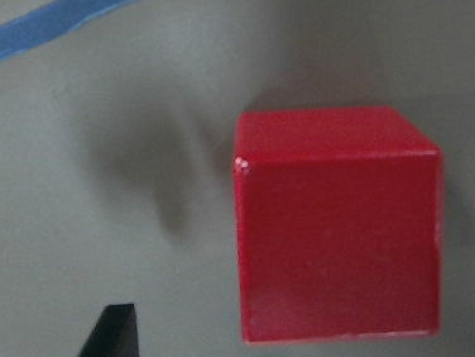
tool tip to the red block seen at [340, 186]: 4.7 centimeters
